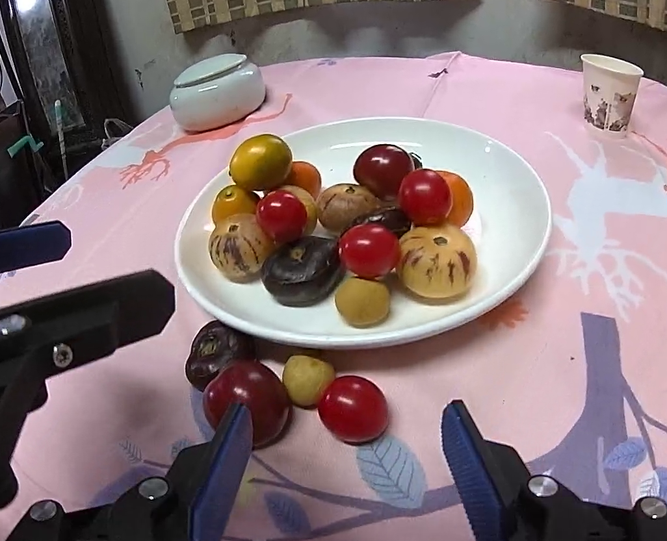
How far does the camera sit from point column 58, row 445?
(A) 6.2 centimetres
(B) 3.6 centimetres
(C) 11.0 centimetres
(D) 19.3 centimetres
D
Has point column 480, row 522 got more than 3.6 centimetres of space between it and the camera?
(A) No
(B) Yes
B
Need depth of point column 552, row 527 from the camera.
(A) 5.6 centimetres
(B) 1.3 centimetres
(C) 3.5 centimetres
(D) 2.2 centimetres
A
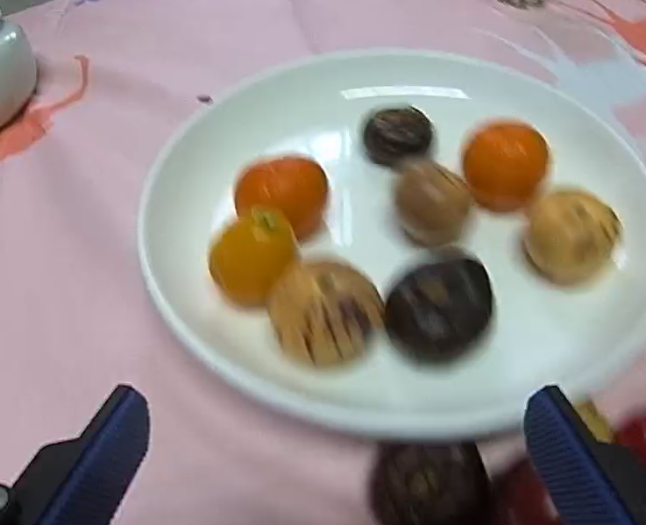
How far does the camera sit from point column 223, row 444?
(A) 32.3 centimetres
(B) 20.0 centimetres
B
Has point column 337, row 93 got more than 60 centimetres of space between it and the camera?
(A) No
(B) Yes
A
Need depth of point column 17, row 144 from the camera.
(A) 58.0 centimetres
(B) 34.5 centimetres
B
